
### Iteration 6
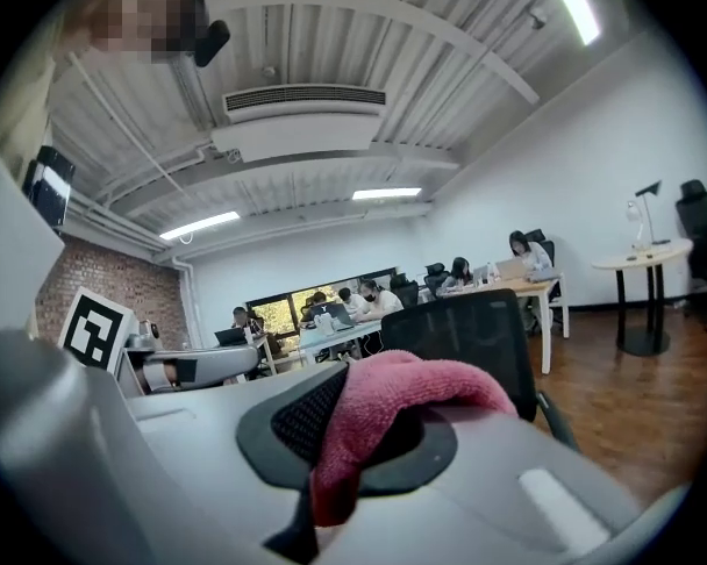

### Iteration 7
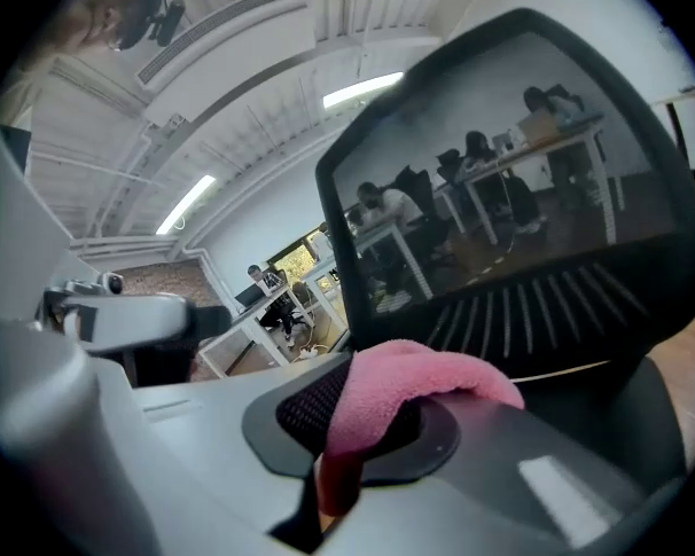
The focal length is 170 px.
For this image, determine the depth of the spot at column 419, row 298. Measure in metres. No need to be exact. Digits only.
0.2
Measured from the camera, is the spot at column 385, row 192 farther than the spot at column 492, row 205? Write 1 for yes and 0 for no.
1
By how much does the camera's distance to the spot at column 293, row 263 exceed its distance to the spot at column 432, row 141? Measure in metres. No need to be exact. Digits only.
3.3
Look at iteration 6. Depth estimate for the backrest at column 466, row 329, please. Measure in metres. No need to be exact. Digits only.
0.5
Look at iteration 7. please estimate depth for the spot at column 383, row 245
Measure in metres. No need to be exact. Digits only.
0.2
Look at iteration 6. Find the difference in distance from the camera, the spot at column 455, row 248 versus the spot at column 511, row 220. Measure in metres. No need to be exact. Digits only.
1.2
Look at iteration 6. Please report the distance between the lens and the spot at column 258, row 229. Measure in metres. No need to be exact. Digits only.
2.6
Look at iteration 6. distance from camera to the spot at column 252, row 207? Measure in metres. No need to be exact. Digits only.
2.7
